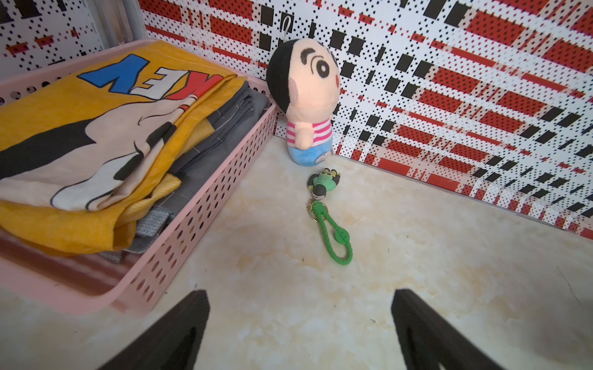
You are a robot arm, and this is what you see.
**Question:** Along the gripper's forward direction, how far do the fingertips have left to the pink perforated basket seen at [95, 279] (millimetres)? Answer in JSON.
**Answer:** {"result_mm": 76}

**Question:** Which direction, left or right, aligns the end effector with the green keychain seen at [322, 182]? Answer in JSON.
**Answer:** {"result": "right"}

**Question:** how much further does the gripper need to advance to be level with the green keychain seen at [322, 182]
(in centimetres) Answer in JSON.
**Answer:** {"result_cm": 22.9}

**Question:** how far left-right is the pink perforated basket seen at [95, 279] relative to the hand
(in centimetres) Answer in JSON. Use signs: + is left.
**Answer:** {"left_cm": 19.5}

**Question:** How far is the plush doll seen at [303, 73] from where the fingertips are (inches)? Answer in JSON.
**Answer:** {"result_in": 9.4}

